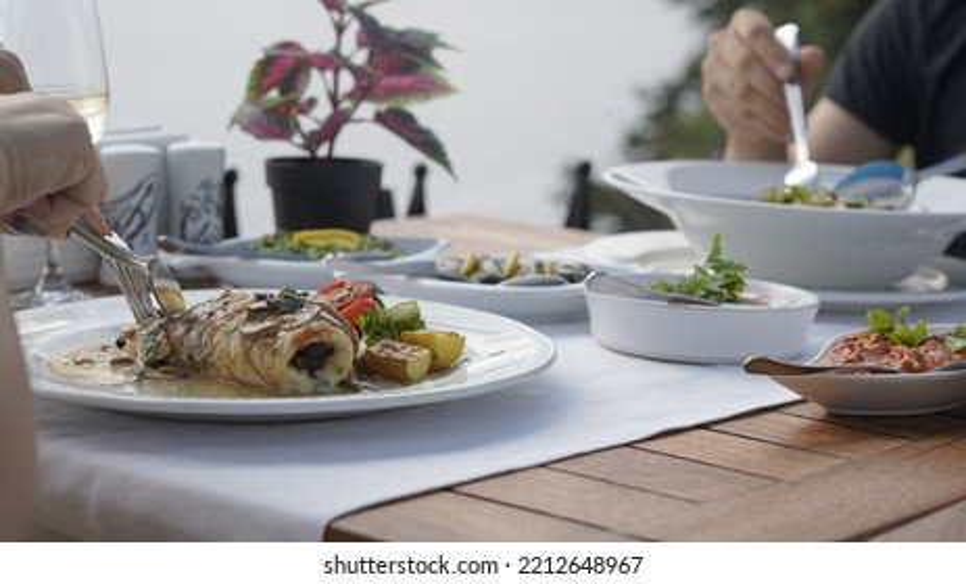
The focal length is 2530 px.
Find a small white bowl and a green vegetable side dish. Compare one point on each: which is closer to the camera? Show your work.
Small white bowl: at (702, 324), depth: about 153.6 cm
Green vegetable side dish: at (322, 249), depth: about 183.4 cm
Compare the depths: 153.6 < 183.4
Closer to the camera: small white bowl
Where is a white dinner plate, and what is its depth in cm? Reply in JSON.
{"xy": [105, 320], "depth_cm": 155.9}
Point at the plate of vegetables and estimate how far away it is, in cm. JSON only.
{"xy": [291, 257], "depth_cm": 181.1}
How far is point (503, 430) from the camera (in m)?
1.376
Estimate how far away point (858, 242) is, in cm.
175.1
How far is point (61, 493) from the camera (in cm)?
130.3
